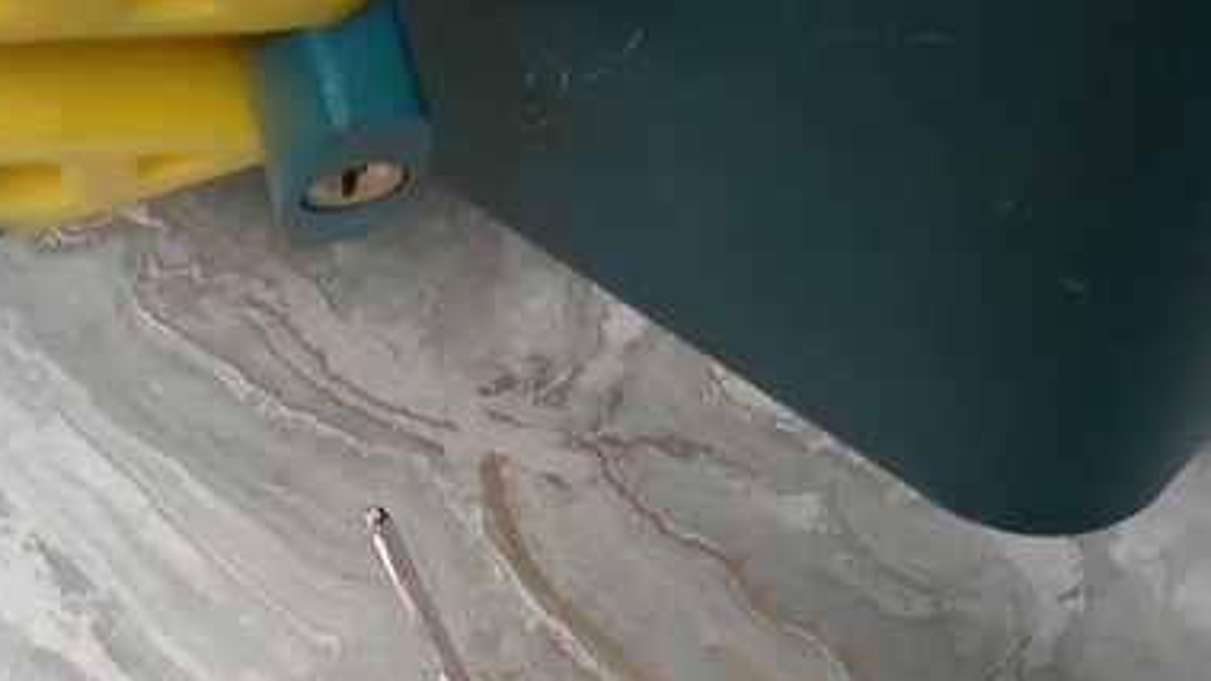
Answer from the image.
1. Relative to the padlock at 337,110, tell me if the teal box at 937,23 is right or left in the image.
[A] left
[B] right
[B] right
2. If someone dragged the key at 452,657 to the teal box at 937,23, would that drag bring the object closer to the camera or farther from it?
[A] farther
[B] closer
[B] closer
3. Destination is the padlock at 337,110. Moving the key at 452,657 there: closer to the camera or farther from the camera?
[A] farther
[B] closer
[B] closer
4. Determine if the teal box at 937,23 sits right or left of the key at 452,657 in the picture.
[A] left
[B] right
[B] right
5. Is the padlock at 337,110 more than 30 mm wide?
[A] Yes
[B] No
[B] No
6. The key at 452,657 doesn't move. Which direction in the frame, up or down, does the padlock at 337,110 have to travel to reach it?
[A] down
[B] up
[A] down
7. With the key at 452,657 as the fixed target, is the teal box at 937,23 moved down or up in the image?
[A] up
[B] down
[B] down
